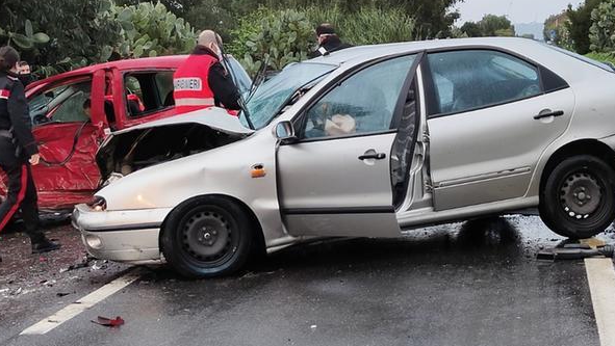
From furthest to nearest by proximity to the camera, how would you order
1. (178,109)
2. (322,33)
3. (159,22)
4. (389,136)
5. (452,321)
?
(159,22) > (322,33) > (178,109) > (389,136) > (452,321)

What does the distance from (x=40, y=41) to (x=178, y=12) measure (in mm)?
26989

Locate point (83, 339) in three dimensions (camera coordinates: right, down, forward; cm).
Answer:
(-138, 103, 647)

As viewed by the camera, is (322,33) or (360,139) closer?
(360,139)

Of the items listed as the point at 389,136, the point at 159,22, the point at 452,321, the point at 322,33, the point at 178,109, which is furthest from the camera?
the point at 159,22

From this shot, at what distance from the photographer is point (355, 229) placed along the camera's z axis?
7.71 meters

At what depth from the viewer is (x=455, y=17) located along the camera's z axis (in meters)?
69.3

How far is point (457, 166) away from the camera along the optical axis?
7760 millimetres

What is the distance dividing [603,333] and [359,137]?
8.51ft

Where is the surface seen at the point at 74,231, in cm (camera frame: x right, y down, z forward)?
(-245, 61, 1105)

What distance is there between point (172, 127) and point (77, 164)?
8.57 ft

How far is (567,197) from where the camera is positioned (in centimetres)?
799

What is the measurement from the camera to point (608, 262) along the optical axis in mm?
7492

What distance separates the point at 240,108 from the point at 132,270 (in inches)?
69.8

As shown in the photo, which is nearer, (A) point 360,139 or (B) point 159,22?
(A) point 360,139

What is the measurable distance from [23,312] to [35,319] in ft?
1.11

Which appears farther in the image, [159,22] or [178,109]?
[159,22]

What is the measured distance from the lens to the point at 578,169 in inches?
314

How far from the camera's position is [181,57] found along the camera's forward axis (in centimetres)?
1116

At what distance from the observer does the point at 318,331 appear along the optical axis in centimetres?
621

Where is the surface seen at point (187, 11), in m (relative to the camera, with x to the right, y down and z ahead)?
(-4.93, -6.64, 43.59)

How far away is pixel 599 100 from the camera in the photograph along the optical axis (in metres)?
8.00

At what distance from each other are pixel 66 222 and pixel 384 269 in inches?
202
